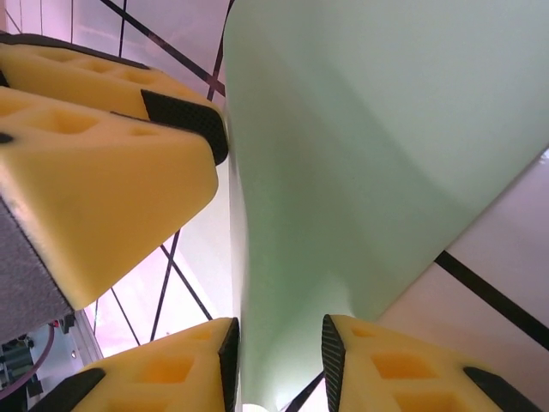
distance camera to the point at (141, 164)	2.6 inches.
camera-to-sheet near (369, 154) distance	3.6 inches.
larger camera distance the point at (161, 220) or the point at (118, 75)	The point at (118, 75).
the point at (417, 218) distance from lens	3.3 inches.
